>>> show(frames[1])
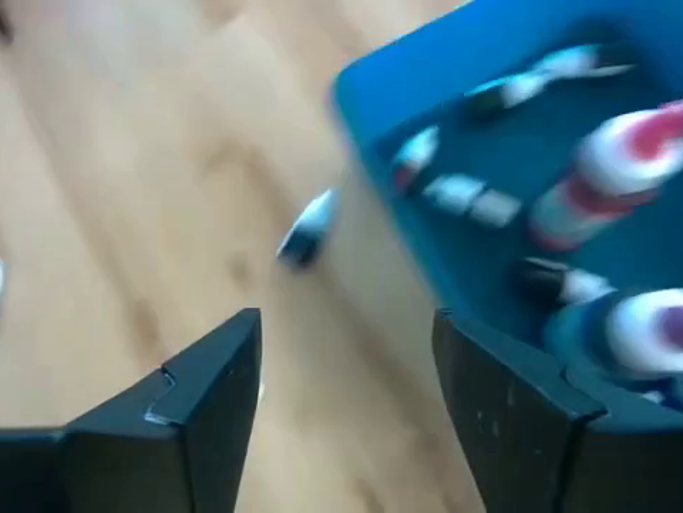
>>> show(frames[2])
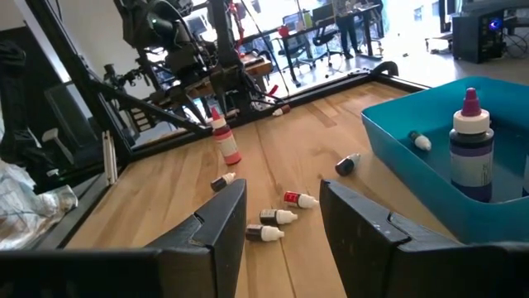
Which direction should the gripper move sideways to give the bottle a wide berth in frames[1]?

left

